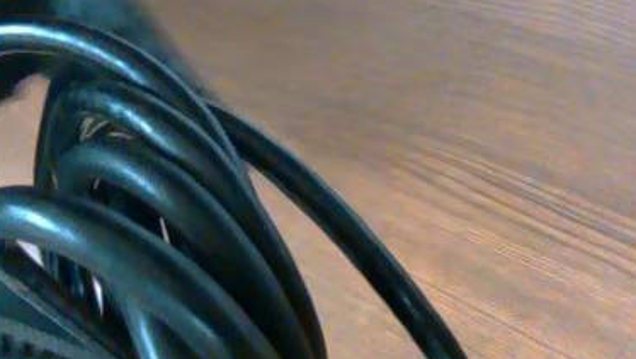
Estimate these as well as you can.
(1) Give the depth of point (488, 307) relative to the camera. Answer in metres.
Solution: approx. 0.38 metres
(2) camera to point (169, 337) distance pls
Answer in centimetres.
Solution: approx. 7 centimetres
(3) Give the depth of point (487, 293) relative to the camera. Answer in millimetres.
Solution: approx. 381 millimetres
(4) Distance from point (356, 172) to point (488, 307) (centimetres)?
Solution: approx. 15 centimetres
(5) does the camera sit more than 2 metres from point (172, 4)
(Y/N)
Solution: N
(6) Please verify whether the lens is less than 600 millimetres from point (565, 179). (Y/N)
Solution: Y
